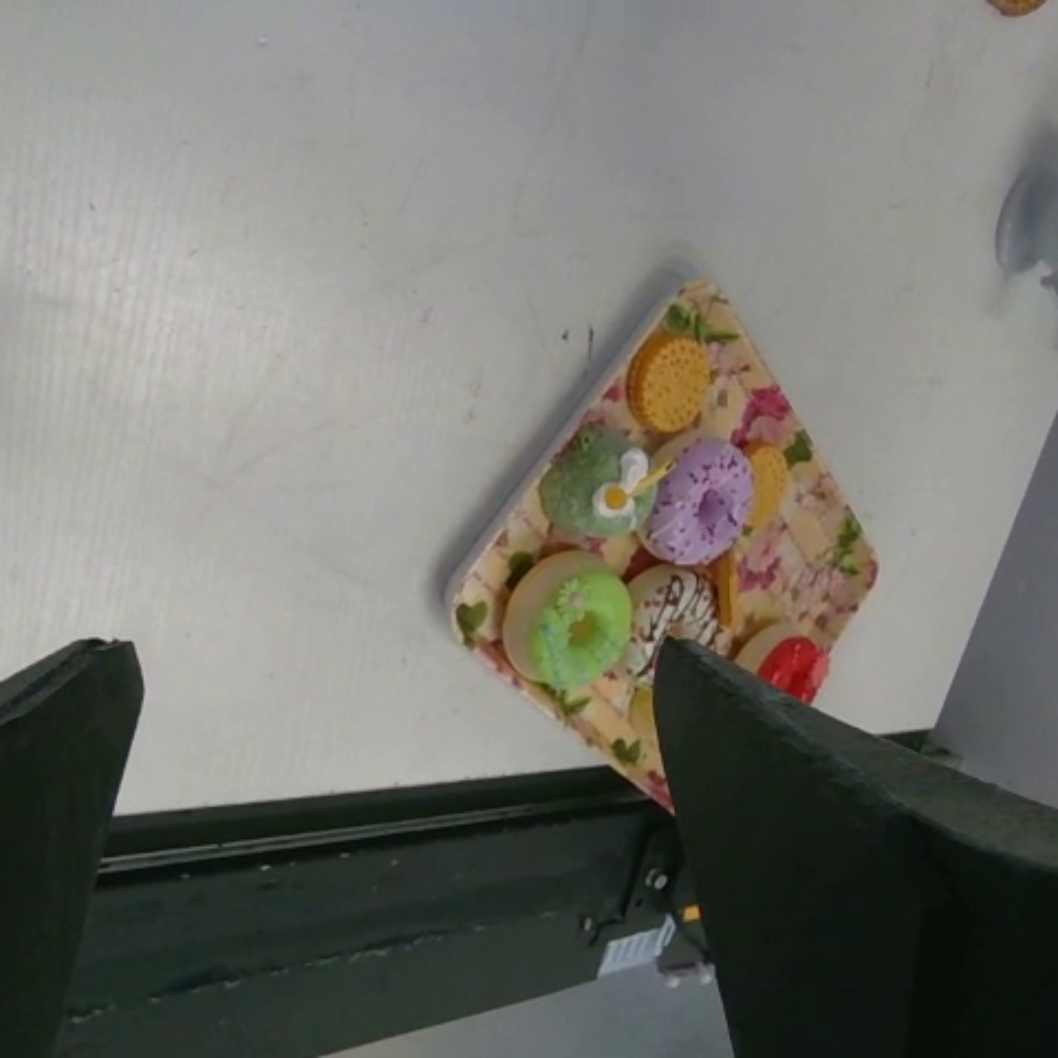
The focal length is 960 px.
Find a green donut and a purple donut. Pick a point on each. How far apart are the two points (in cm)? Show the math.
Green donut: at (583, 627), depth: about 47.3 cm
Purple donut: at (699, 512), depth: about 49.5 cm
Difference across the image: about 8.7 cm
Depth difference = 49.5 - 47.3 = 2.2 cm
Total distance = sqrt(difference across the image^2 + depth difference^2) = sqrt(8.7^2 + 2.2^2) = 9.0 cm
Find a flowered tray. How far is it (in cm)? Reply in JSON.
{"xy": [803, 560], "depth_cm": 59.7}
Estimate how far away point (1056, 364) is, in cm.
69.5
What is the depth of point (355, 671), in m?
0.444
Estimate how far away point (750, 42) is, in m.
0.446
